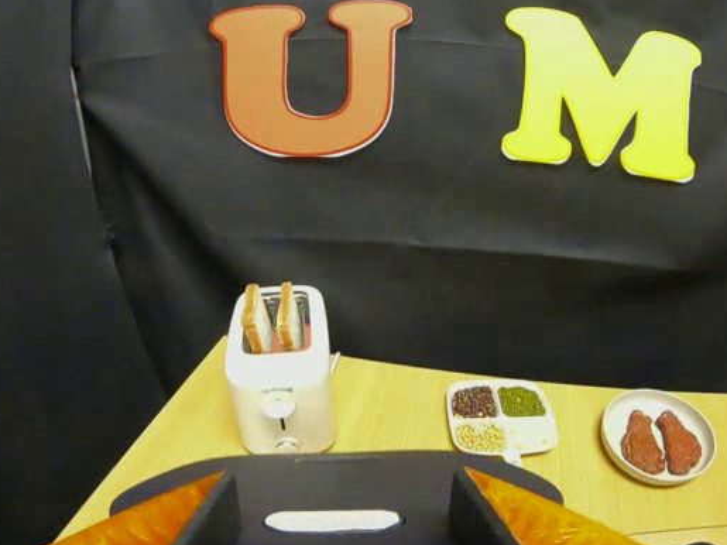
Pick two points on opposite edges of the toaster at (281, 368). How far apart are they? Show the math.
Physical size ~ 11.3 cm
Opposite edges: (225, 371), (330, 366)
Size in the image = sqrt((330 - 225)**2 + (371 - 366)**2) = 105 px
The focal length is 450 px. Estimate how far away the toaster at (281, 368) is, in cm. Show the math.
Distance from the camera = focal length * physical size / size in the image = 450 * 11.3 / 105 = 48.4 cm
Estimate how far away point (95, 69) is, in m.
0.62
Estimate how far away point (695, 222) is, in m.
0.60
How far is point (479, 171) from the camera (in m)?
0.66
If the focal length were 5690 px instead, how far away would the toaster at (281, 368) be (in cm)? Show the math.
Distance from the camera = focal length * physical size / size in the image = 5690 * 11.3 / 105 = 612.4 cm
